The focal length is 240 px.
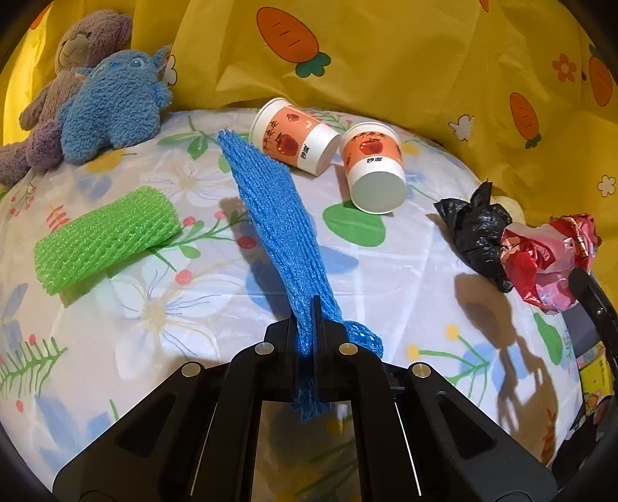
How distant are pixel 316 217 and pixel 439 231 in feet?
0.450

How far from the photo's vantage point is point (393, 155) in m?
0.198

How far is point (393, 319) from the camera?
0.145 metres

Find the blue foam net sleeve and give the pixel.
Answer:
(270, 216)

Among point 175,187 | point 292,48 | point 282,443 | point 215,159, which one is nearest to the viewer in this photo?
point 282,443

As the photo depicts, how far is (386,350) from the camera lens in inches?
5.06

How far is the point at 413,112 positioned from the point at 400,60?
0.102 m

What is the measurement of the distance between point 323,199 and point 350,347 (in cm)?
16.8

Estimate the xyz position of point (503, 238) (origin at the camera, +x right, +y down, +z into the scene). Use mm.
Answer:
(141, -6, 125)

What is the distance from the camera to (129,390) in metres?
0.082

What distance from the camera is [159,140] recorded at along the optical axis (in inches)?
9.80

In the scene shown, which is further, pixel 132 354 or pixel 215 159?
pixel 215 159

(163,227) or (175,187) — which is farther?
(175,187)

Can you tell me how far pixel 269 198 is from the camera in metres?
0.121

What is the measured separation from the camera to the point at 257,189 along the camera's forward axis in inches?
4.72

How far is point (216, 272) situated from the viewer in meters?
0.148

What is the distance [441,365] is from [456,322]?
0.140 feet

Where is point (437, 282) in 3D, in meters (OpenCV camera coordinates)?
(0.111, 0.031, 0.176)
